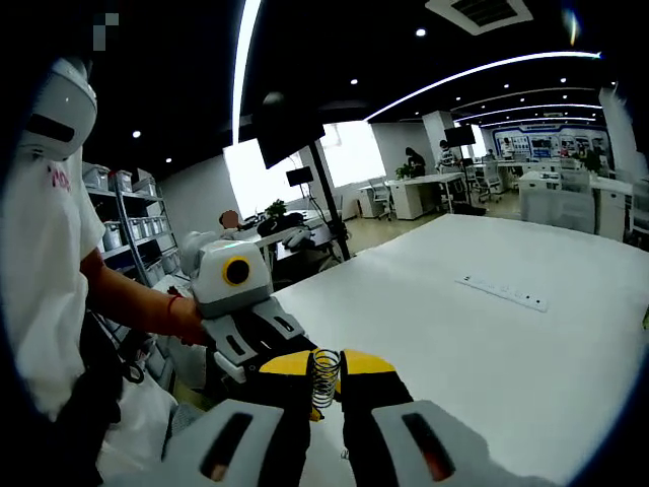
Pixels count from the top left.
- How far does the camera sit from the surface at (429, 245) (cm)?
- From the viewpoint of this photo, the surface at (429, 245) is 79.7 centimeters away.
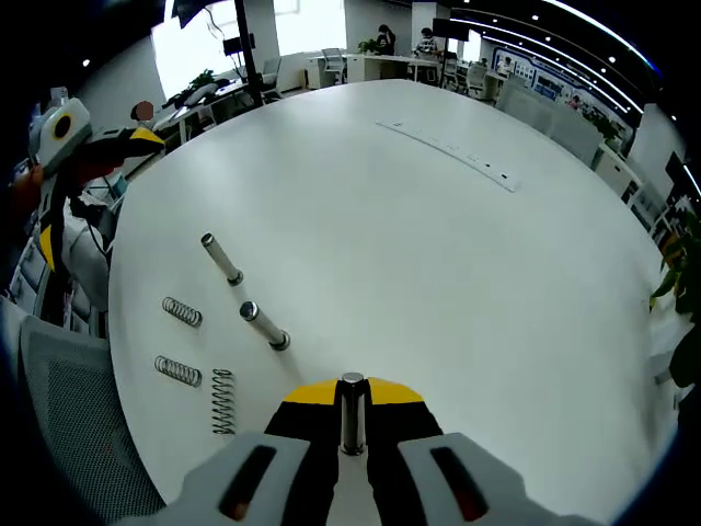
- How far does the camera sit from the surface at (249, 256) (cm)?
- From the viewpoint of this photo, the surface at (249, 256) is 21.6 centimeters away.
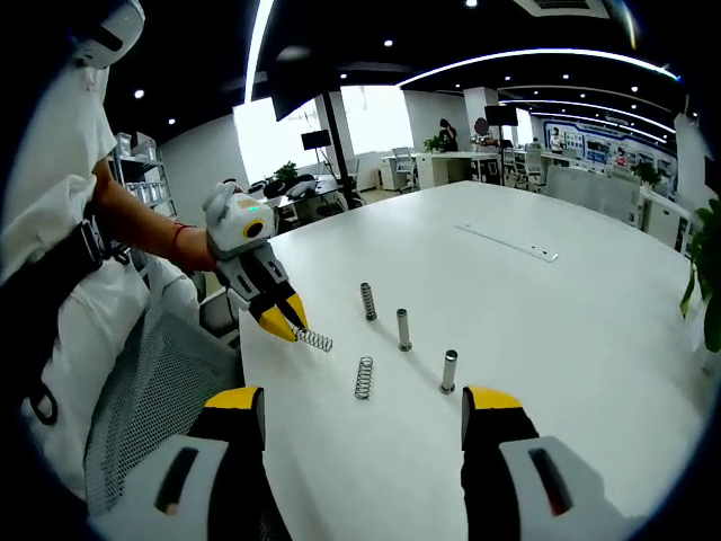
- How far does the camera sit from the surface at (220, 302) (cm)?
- From the viewpoint of this photo, the surface at (220, 302) is 94.4 centimeters away.
